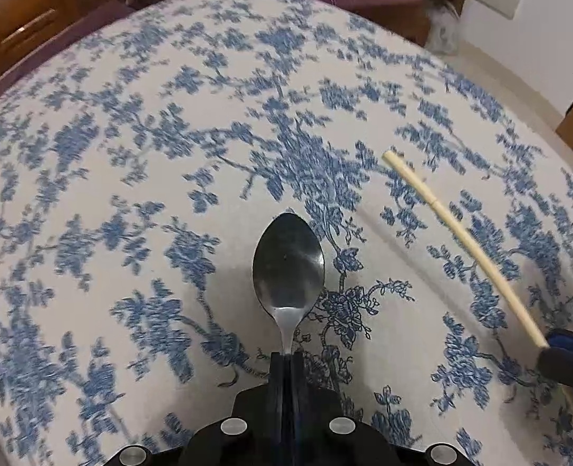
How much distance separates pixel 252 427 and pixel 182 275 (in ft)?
0.37

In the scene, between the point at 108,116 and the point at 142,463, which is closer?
the point at 142,463

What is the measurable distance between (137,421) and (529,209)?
30.2 centimetres

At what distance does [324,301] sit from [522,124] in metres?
0.29

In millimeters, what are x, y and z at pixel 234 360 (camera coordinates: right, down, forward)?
(-26, 63, 150)

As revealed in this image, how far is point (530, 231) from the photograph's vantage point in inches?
7.62

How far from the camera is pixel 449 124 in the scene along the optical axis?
245mm

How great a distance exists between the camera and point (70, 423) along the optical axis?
0.418 ft

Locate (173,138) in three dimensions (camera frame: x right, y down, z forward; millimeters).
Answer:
(-84, -74, 229)

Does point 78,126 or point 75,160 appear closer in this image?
point 75,160

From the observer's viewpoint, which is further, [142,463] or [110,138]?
[110,138]

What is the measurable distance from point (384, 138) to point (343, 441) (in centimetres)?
21.2

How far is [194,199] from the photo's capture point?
0.653 feet

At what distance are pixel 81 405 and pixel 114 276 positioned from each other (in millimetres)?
78

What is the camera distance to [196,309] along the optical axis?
164 mm

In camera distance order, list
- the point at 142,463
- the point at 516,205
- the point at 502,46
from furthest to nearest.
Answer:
the point at 502,46 → the point at 516,205 → the point at 142,463

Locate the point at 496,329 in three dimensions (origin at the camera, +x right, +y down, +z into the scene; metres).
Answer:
(0.126, 0.052, 0.158)

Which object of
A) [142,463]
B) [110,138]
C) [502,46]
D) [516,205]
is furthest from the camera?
[502,46]

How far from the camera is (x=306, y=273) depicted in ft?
0.43

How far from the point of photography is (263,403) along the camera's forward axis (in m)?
0.09

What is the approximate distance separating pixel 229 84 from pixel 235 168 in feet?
0.34

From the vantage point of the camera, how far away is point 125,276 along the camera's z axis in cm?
17.3

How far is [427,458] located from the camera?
0.06 meters
